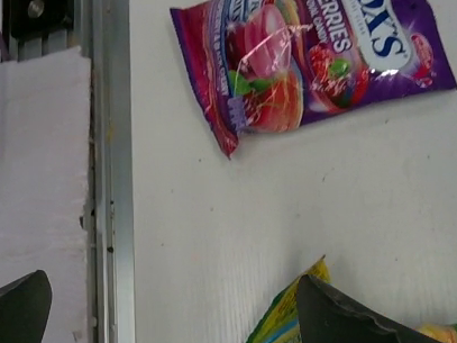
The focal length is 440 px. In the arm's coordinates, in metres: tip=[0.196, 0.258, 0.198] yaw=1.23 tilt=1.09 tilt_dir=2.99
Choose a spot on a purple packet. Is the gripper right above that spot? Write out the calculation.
Purple packet: pixel (327, 41)
Going straight down, the gripper lands at: (267, 299)
Gap right in the image ≈ 0.052 m
Gap up in the image ≈ 0.169 m
Image right, in the arm's axes = (cos(yaw), sin(yaw)) = (cos(1.23), sin(1.23)) = (0.334, 0.942)
Image up, in the arm's axes = (-sin(yaw), cos(yaw)) = (-0.942, 0.334)
Move = gap right × image right + gap up × image up = 0.052 × (0.334, 0.942) + 0.169 × (-0.942, 0.334) = (-0.142, 0.105) m
New position = tip + move = (0.196, 0.258) + (-0.142, 0.105) = (0.054, 0.363) m
Distance to move = √((-0.142)² + 0.105²) = 0.177 m
Lined up (within 0.02 m)? 0.177 ≥ 0.02, so no
